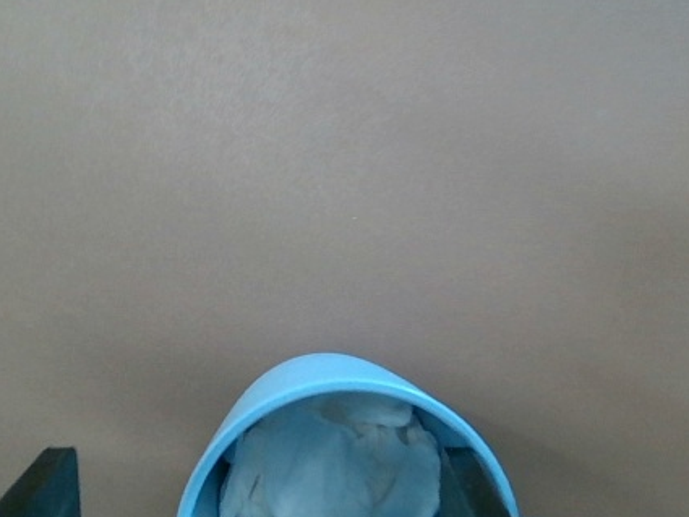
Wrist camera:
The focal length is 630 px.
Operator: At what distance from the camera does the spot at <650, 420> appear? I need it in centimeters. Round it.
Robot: about 26 cm
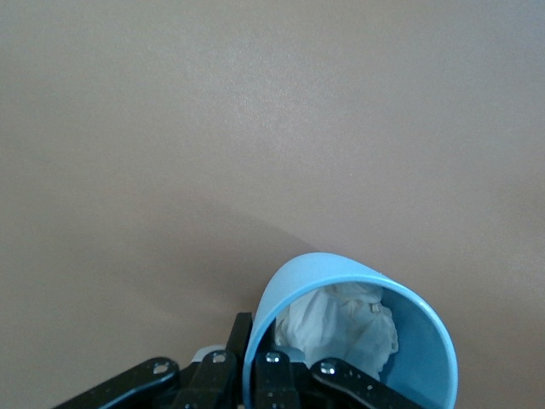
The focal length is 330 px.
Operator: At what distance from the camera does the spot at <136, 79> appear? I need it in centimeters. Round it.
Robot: about 22 cm
